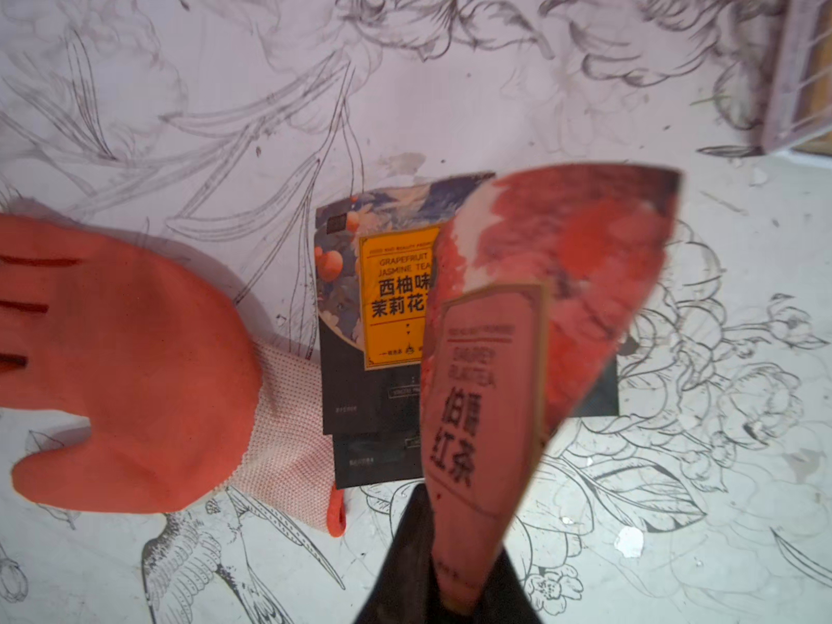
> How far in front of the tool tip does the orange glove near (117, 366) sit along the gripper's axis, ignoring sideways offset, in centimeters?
~6.2cm
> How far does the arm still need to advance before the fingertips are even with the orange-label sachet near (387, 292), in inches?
~2.3in
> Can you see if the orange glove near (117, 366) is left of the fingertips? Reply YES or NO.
YES
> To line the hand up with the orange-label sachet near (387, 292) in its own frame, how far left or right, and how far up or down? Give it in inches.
Left 0.9in / up 1.3in
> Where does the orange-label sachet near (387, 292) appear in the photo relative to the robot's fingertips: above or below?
Above
